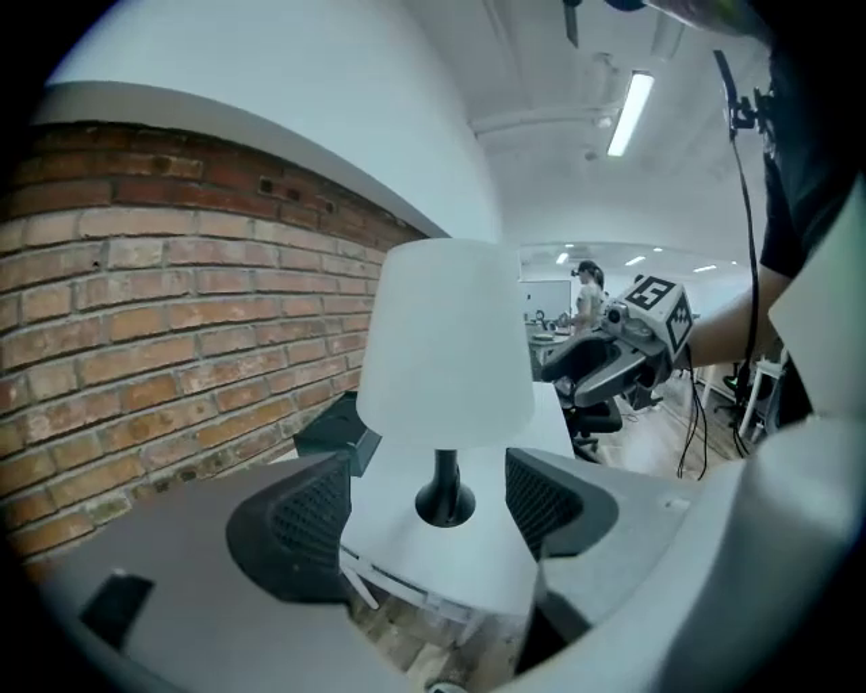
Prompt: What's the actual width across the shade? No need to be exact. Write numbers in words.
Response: Fifteen centimetres.

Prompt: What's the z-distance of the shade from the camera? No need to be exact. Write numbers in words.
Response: Sixteen centimetres.

